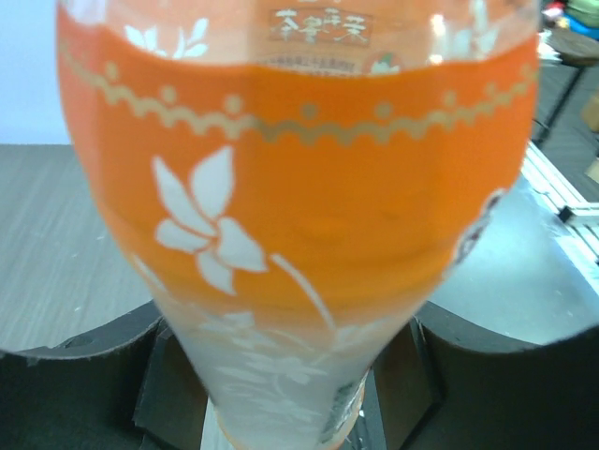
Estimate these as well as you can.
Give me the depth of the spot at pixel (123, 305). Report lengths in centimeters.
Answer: About 48.7 cm
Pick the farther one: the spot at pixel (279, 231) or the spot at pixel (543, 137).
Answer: The spot at pixel (543, 137)
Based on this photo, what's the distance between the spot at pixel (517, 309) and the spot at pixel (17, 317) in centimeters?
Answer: About 68.0 cm
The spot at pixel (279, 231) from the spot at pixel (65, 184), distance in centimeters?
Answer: About 72.6 cm
